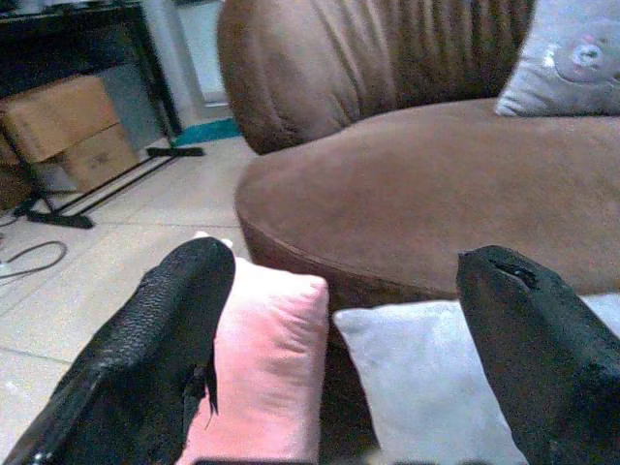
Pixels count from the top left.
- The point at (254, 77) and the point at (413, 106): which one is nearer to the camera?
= point at (254, 77)
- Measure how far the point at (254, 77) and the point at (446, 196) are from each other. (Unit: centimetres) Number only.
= 36.6
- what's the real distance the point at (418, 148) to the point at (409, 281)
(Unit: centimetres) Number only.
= 19.9
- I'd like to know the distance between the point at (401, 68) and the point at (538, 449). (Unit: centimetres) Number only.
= 77.8
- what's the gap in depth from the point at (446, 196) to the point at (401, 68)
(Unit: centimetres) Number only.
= 32.9
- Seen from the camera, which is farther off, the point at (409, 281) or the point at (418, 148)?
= point at (418, 148)
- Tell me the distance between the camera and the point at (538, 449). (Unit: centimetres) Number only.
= 7.1
